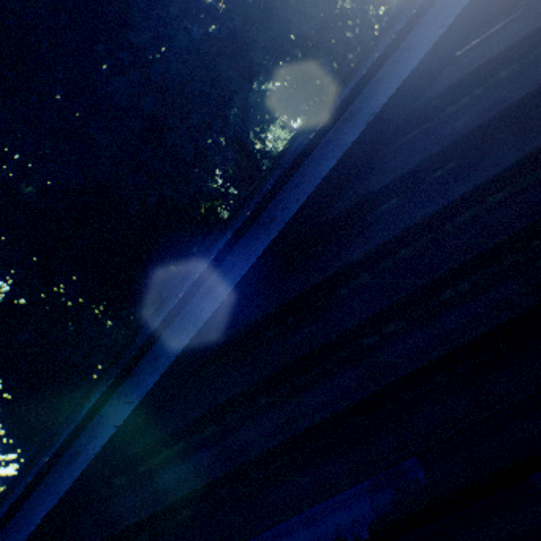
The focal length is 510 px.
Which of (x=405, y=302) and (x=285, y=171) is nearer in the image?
(x=285, y=171)

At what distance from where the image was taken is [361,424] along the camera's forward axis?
8.21 ft

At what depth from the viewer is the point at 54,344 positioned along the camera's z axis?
19.6 m

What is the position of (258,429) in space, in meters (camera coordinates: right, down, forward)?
(-0.07, 0.77, 2.70)

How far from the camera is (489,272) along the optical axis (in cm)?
238

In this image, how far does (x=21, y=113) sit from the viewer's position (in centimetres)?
1282

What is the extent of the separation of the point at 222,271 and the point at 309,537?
4.10 feet

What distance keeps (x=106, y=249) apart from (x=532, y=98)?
47.5 ft

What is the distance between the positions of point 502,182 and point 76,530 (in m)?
2.91

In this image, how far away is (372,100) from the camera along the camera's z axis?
220 centimetres

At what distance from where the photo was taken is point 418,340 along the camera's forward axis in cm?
246

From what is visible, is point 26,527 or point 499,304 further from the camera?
point 26,527

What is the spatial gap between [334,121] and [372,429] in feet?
4.64

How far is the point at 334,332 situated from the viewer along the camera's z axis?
2628 mm

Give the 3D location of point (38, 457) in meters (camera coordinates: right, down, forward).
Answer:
(-1.07, 0.84, 2.47)

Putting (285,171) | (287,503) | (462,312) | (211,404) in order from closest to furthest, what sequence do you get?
(285,171) → (462,312) → (287,503) → (211,404)

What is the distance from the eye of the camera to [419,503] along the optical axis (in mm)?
2354

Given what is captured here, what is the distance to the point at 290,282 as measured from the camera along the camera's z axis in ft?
9.11

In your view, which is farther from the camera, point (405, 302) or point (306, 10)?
point (306, 10)

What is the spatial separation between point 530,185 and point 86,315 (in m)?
16.6

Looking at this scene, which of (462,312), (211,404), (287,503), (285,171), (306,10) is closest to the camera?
(285,171)

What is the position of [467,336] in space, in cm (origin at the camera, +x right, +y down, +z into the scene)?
(87, 27, 238)

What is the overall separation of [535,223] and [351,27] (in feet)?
44.3
